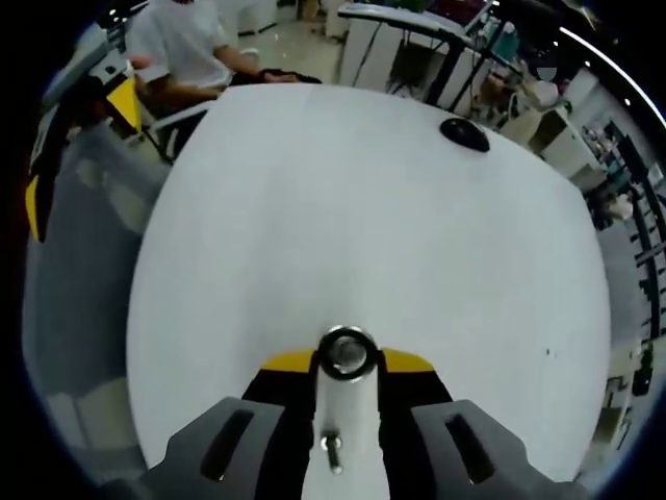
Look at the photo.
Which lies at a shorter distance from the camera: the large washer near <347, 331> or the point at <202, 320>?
the large washer near <347, 331>
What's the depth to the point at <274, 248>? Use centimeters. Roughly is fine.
21 centimeters
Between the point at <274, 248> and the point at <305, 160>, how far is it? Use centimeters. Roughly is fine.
12 centimeters
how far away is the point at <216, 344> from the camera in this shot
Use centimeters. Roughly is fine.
17 centimeters
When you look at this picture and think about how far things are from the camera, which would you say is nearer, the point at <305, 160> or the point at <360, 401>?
the point at <360, 401>
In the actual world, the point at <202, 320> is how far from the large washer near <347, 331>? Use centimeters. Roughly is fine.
15 centimeters
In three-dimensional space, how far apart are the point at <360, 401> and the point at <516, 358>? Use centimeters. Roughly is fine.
22 centimeters
